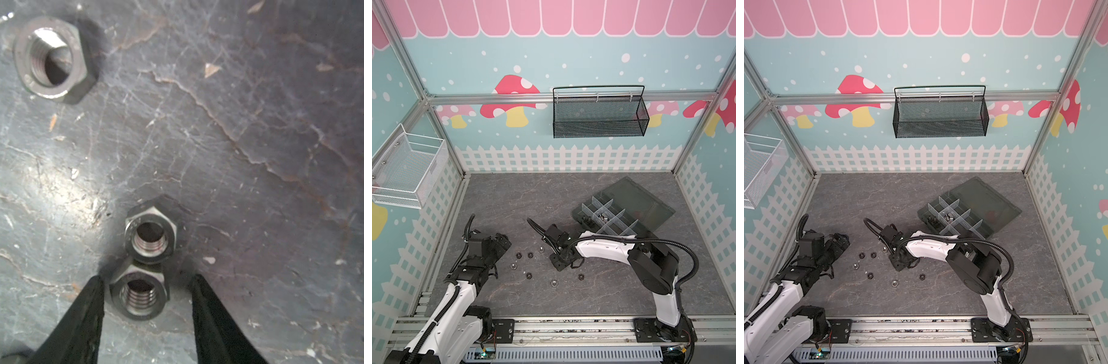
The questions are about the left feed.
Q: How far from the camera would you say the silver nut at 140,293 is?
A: Approx. 4 in.
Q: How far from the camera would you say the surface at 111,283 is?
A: Approx. 3 in.
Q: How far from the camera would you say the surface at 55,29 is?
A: Approx. 2 in.
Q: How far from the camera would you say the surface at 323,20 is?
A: Approx. 3 in.
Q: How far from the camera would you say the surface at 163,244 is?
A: Approx. 3 in.
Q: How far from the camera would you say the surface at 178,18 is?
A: Approx. 3 in.
